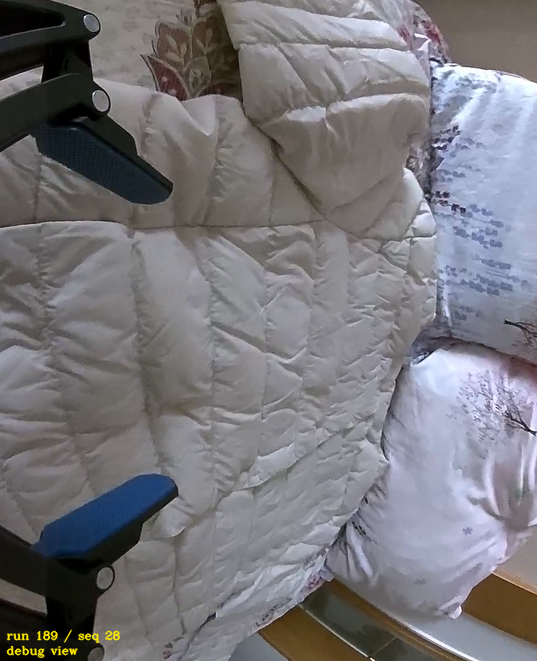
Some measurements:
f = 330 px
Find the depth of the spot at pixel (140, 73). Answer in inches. 4.8 inches
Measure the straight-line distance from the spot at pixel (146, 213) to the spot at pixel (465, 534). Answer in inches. 21.7 inches
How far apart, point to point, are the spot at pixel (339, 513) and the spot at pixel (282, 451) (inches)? 9.7 inches
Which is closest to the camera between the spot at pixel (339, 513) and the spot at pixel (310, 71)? the spot at pixel (310, 71)
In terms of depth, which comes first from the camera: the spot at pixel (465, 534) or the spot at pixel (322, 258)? the spot at pixel (322, 258)
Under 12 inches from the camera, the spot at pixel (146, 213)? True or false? true
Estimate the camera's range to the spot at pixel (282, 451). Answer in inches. 10.6 inches
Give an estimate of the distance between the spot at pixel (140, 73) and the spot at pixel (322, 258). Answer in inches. 6.9 inches
